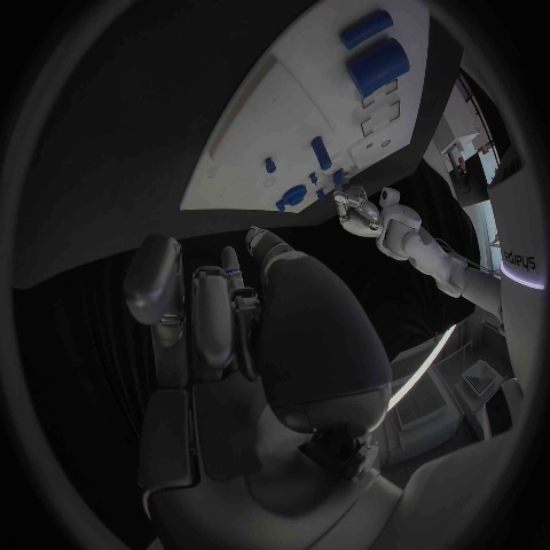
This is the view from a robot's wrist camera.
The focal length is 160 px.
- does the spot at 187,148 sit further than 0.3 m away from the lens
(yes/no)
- no
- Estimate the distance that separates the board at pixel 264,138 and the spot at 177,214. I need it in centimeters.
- about 18.5 cm
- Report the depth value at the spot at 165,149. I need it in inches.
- about 4.8 in
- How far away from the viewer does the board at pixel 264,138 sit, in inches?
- about 5.8 in
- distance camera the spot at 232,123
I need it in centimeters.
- about 11.6 cm
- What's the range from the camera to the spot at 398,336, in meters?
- about 0.903 m
